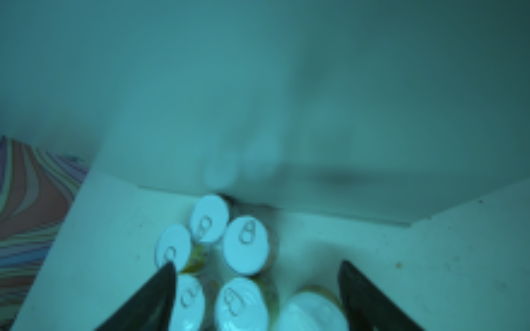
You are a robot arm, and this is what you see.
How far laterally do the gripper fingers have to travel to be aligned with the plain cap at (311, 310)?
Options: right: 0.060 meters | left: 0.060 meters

right: 0.060 meters

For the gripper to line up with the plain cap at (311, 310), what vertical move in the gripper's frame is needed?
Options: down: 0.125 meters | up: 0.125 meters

down: 0.125 meters

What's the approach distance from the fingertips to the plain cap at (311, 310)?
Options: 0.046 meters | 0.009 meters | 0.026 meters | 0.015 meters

0.046 meters

